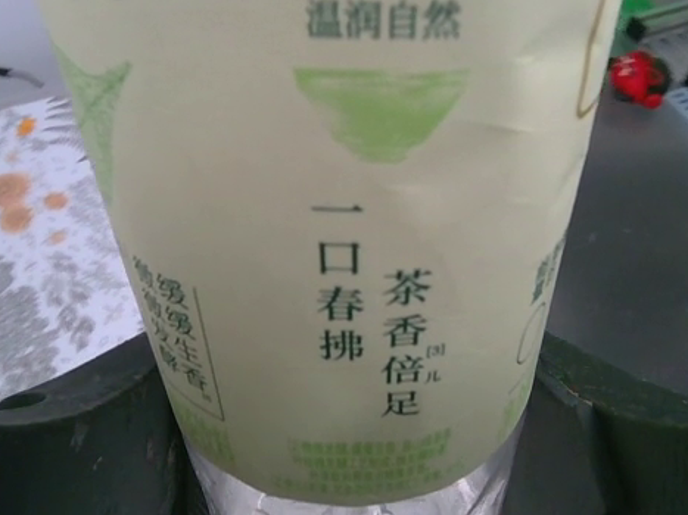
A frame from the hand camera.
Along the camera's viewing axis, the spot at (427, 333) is 65 mm out.
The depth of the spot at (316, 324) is 64 mm.
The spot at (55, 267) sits 520 mm from the camera.
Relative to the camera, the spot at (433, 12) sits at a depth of 46 mm.
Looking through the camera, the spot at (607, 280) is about 527 mm away.
